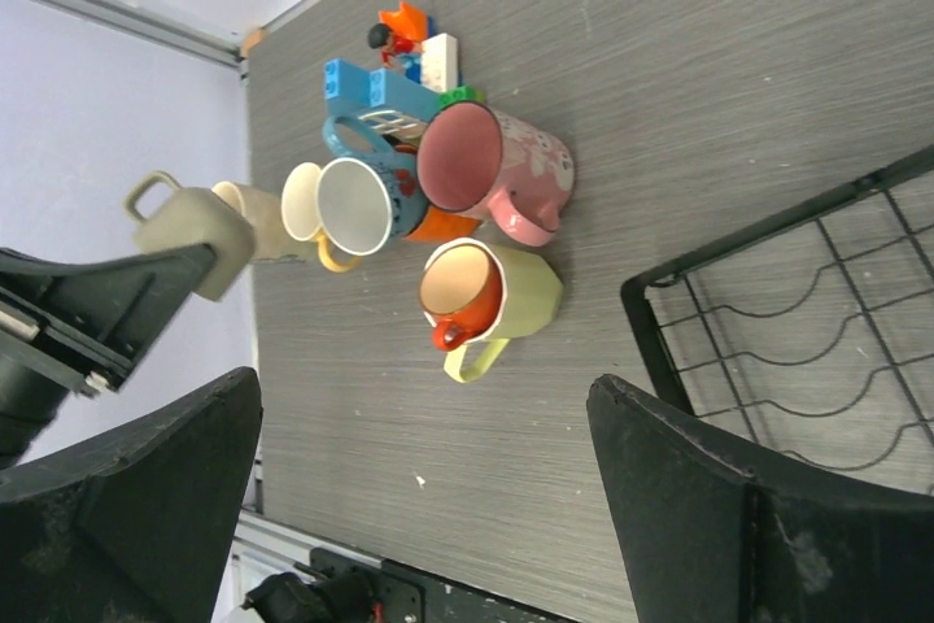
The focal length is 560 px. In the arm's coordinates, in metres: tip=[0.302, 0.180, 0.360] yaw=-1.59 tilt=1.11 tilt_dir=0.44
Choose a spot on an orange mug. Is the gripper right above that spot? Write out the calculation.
Orange mug: at (462, 278)
Going straight down, the gripper lands at: (738, 362)
Gap right in the image ≈ -0.165 m
Gap up in the image ≈ 0.064 m
Image right, in the arm's axes = (cos(yaw), sin(yaw)) = (cos(-1.59), sin(-1.59)) = (-0.019, -1.000)
Image up, in the arm's axes = (-sin(yaw), cos(yaw)) = (1.000, -0.019)
Move = gap right · image right + gap up · image up = -0.165 · (-0.019, -1.000) + 0.064 · (1.000, -0.019) = (0.067, 0.164) m
New position = tip + move = (0.302, 0.180) + (0.067, 0.164) = (0.369, 0.344) m
Length of the move = √(0.067² + 0.164²) = 0.177 m
Lined up (within 0.02 m)? 0.177 ≥ 0.02, so no
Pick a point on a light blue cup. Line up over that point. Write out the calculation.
Light blue cup: at (370, 195)
Going straight down, the gripper lands at: (738, 362)
Gap right in the image ≈ -0.249 m
Gap up in the image ≈ 0.139 m
Image right, in the arm's axes = (cos(yaw), sin(yaw)) = (cos(-1.59), sin(-1.59)) = (-0.019, -1.000)
Image up, in the arm's axes = (-sin(yaw), cos(yaw)) = (1.000, -0.019)
Move = gap right · image right + gap up · image up = -0.249 · (-0.019, -1.000) + 0.139 · (1.000, -0.019) = (0.144, 0.246) m
New position = tip + move = (0.302, 0.180) + (0.144, 0.246) = (0.446, 0.426) m
Length of the move = √(0.144² + 0.246²) = 0.285 m
Lined up already (within 0.02 m)? 0.285 ≥ 0.02, so no
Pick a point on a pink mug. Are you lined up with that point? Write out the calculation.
Pink mug: at (496, 168)
Going straight down, the gripper lands at: (738, 362)
Gap right in the image ≈ -0.134 m
Gap up in the image ≈ 0.143 m
Image right, in the arm's axes = (cos(yaw), sin(yaw)) = (cos(-1.59), sin(-1.59)) = (-0.019, -1.000)
Image up, in the arm's axes = (-sin(yaw), cos(yaw)) = (1.000, -0.019)
Move = gap right · image right + gap up · image up = -0.134 · (-0.019, -1.000) + 0.143 · (1.000, -0.019) = (0.146, 0.131) m
New position = tip + move = (0.302, 0.180) + (0.146, 0.131) = (0.448, 0.311) m
Length of the move = √(0.146² + 0.131²) = 0.196 m
Lined up (within 0.02 m)? 0.196 ≥ 0.02, so no
